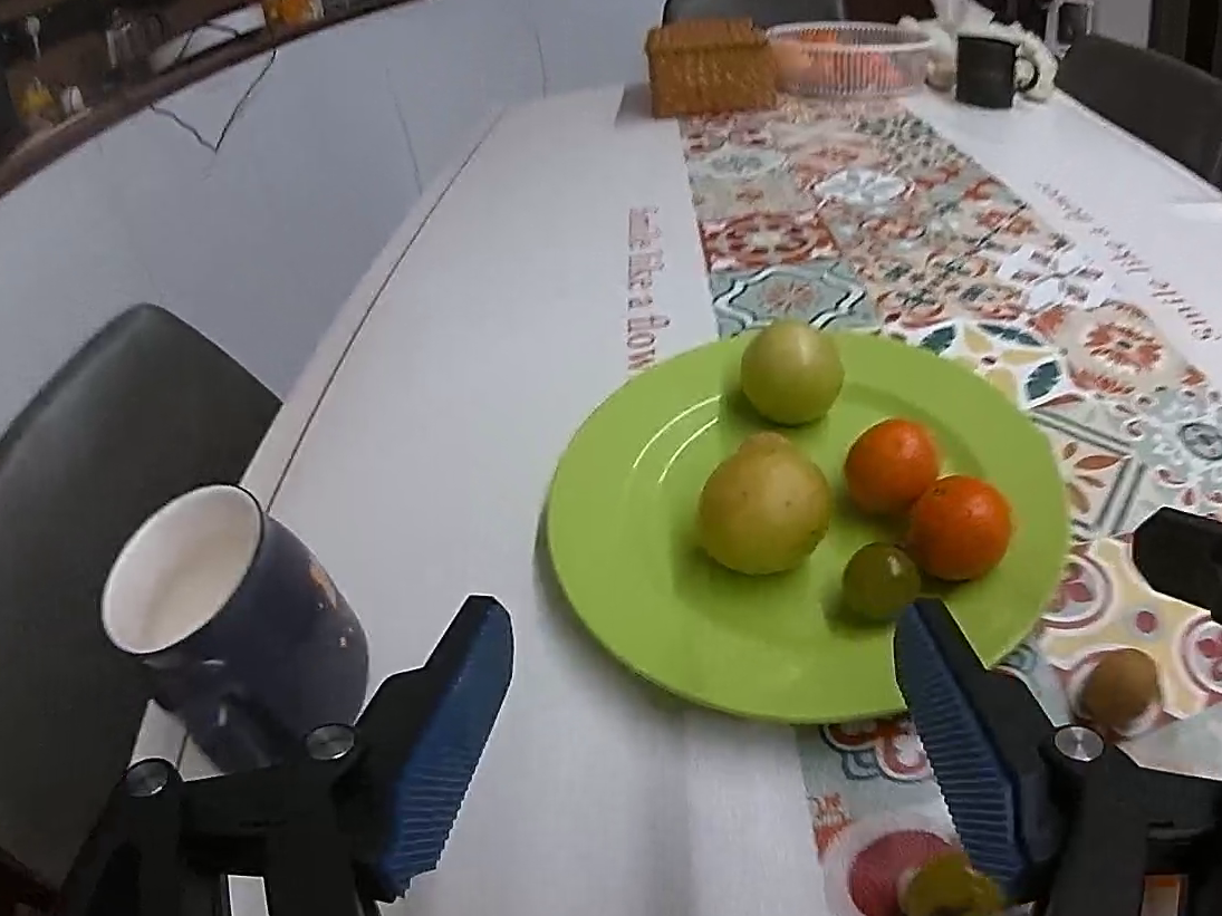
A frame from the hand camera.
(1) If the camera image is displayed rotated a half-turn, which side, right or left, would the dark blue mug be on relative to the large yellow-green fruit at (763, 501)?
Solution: Right
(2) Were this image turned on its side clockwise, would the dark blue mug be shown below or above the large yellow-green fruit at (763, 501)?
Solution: Above
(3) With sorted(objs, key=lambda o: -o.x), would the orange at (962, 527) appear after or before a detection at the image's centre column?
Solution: Before
